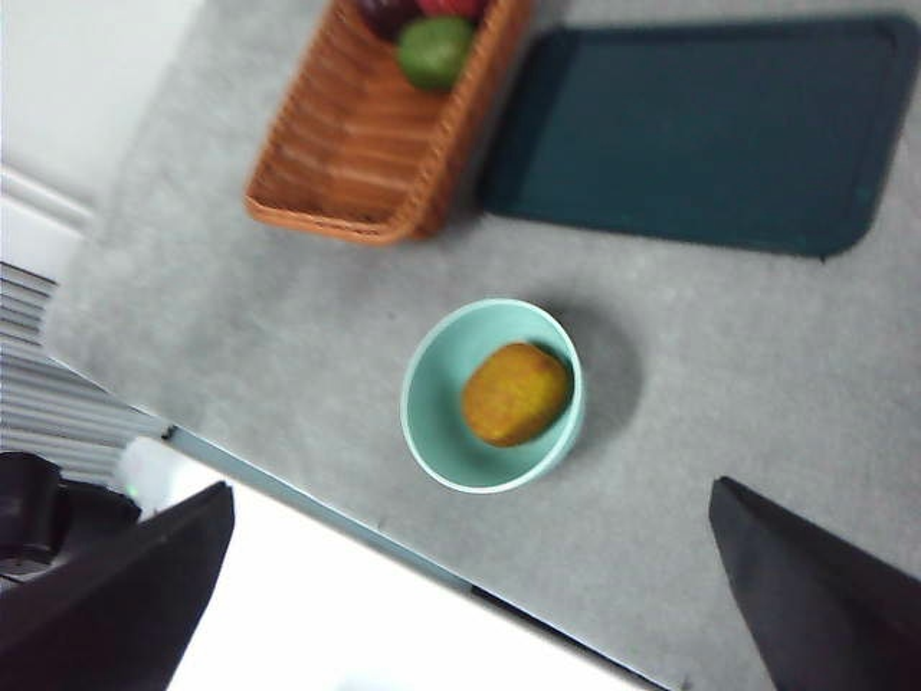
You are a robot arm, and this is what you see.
For the dark green tray at <743, 136> to get to the mint-green bowl at <462, 461>, it must be dragged across the image to the left.
If the robot picked up the dark green tray at <743, 136>, it would carry it to the fruit at <515, 392> by moving it to the left in the frame.
Sliding the dark green tray at <743, 136> over to the fruit at <515, 392> would move it in the image in this vertical direction: down.
Sliding the mint-green bowl at <462, 461> over to the dark green tray at <743, 136> would move it in the image in this vertical direction: up.
